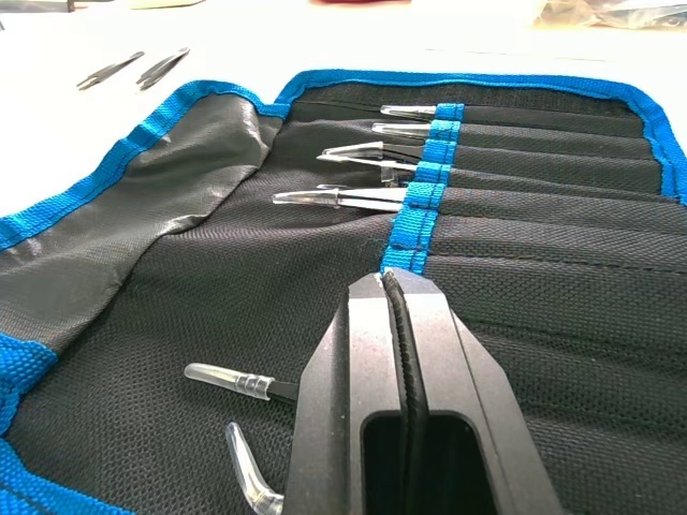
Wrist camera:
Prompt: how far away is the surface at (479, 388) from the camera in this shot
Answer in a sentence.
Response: The depth is 6.1 centimetres.

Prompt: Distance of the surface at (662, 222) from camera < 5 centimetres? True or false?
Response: false

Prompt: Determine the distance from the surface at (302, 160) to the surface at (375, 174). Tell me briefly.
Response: roughly 3.3 centimetres

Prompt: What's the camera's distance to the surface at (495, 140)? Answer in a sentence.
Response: It's 17.7 centimetres away.

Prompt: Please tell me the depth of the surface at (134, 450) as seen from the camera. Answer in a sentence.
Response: It's 9.6 centimetres away.

